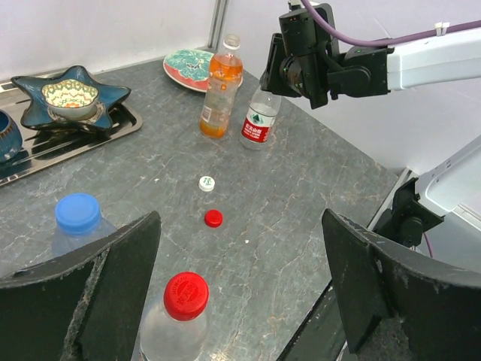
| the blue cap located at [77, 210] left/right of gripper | left |
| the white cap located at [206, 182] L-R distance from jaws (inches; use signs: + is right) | -3 |
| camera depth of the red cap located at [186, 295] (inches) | 8 |
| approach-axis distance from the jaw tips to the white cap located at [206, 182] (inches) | 11 |
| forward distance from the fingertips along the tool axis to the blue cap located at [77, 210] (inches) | 2 |
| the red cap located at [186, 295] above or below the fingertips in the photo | below |
